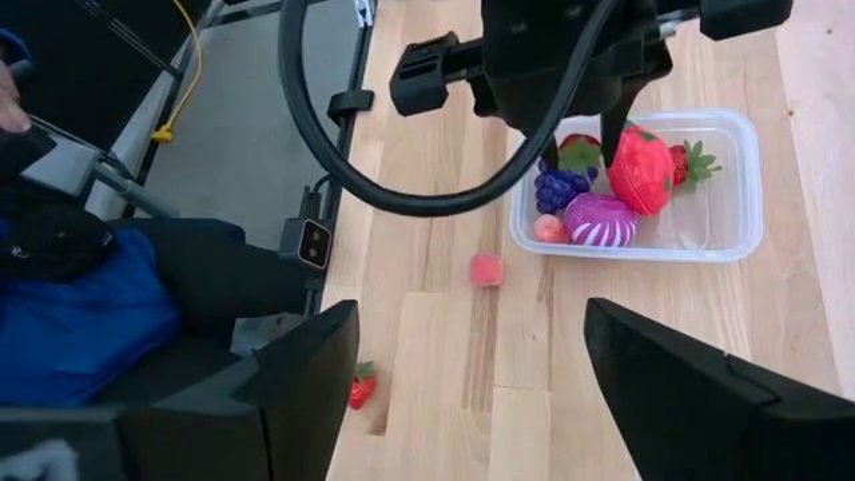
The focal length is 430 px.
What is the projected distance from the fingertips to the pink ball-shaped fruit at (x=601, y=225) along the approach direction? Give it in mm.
218 millimetres
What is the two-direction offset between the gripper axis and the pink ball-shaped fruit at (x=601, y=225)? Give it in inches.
4.8 inches right and 1.9 inches down
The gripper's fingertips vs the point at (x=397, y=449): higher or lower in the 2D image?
higher
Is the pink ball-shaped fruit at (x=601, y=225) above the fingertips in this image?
yes
